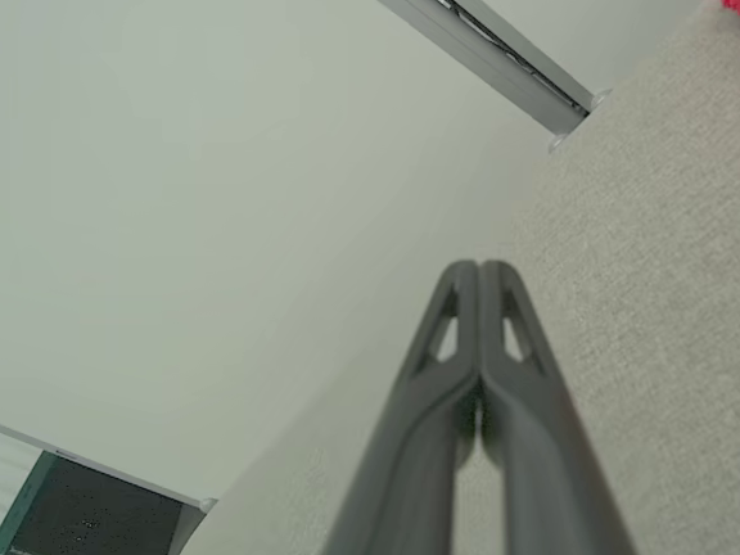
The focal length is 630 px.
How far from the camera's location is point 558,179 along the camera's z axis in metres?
0.373

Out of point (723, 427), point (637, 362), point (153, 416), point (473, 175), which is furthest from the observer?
point (153, 416)

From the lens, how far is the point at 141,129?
777 mm

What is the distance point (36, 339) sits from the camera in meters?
1.039

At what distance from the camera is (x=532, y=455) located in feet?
0.211

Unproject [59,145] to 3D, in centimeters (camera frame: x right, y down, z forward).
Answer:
(-36.0, -15.8, 80.8)

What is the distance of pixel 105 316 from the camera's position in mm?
988

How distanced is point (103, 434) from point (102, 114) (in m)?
0.627

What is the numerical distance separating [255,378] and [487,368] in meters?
0.993

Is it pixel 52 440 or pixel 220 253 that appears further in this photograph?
pixel 52 440

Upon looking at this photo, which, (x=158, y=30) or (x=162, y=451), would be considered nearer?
(x=158, y=30)

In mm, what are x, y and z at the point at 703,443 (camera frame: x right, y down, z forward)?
(102, 52, 181)

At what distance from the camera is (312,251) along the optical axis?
0.861 meters

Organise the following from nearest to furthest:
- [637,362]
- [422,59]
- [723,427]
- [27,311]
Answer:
[723,427] < [637,362] < [422,59] < [27,311]

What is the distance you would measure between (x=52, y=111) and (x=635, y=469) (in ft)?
2.538

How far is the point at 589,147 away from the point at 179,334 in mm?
768

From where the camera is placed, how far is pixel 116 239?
0.891 m

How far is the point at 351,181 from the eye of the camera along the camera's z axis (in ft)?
2.567

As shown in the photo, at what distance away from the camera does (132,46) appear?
0.713 m

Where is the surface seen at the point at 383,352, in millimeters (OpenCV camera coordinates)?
(12, 57, 501)

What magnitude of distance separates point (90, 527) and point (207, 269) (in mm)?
1661

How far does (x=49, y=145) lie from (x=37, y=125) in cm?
2.7

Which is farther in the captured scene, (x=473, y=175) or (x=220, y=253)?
(x=220, y=253)
